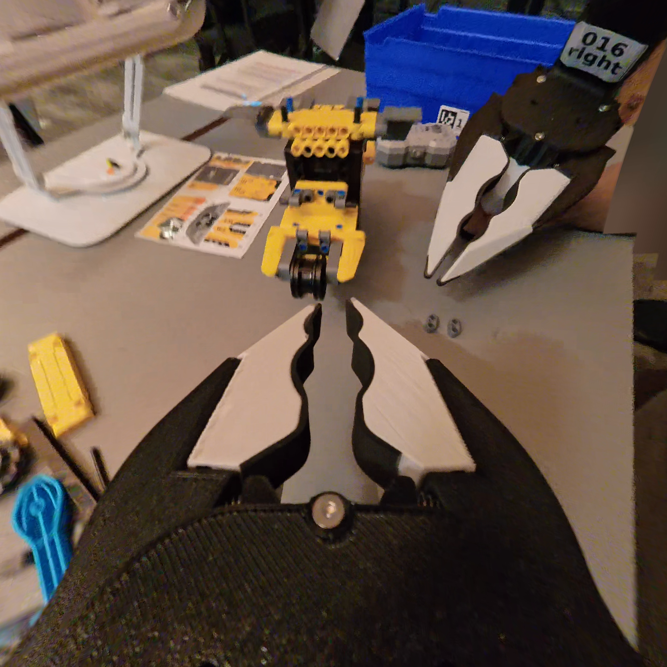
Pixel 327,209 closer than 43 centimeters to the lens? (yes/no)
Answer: yes
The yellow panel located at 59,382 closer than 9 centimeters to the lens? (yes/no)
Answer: no
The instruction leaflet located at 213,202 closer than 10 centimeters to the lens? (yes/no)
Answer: no
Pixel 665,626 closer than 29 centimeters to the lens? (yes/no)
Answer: yes
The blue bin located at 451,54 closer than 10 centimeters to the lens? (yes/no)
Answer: no
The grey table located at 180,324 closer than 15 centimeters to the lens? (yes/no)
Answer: no
